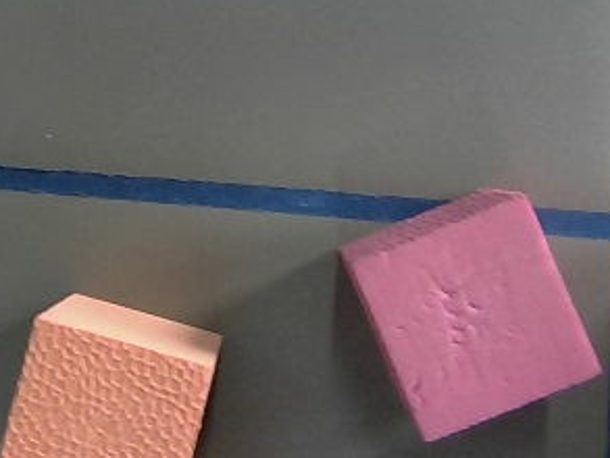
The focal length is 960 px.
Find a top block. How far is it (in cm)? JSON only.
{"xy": [479, 334], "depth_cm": 30.5}
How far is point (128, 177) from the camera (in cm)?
37.5
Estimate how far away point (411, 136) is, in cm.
36.6
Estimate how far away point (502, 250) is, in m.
0.305
